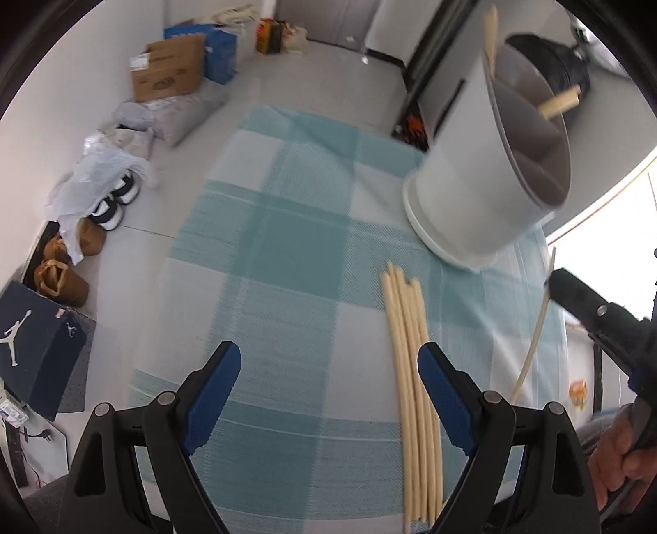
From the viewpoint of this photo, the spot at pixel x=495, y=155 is 110 millimeters away.
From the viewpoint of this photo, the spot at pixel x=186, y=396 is 69 millimeters away.
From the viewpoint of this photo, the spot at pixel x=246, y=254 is 159 millimeters away.
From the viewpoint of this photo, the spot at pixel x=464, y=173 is 137 millimeters away.
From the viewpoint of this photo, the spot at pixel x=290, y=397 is 133 millimeters away.
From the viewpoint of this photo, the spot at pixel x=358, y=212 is 198 millimeters away.
